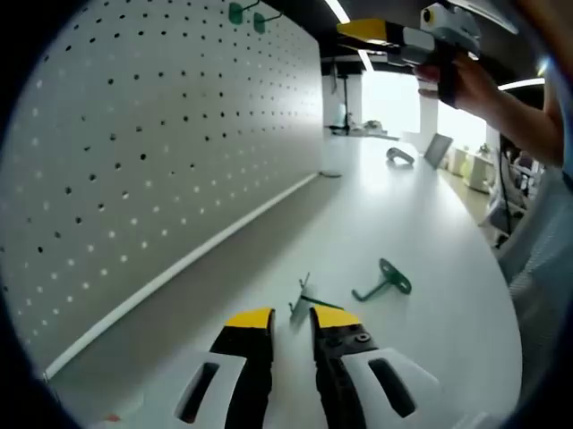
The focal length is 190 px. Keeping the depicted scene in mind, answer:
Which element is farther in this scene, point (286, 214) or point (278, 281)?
point (286, 214)

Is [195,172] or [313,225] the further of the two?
[313,225]

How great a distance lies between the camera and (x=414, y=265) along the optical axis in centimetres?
17.0

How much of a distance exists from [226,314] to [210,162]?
0.16 meters

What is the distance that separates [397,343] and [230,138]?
266 millimetres

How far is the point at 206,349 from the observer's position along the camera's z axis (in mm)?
106

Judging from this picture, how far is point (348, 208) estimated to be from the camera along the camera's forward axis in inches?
11.78

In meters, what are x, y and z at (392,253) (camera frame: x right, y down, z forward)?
(0.118, 0.039, 0.193)

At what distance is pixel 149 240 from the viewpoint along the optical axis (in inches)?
5.75

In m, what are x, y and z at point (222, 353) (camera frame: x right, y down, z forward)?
(-0.027, 0.055, 0.060)

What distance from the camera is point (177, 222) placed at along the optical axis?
173 mm

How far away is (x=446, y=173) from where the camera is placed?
345.3 centimetres

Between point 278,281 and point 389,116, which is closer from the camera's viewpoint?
point 278,281

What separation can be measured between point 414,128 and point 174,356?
5.62m

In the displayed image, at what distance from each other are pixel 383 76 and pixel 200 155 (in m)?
5.70

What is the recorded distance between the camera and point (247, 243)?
8.88 inches

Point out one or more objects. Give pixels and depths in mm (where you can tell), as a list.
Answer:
- sleeve [537, 268]
- laptop [439, 150]: 671 mm
- white tabletop [421, 223]: 243 mm
- white pegboard [135, 153]: 116 mm

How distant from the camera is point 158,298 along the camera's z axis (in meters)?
0.14
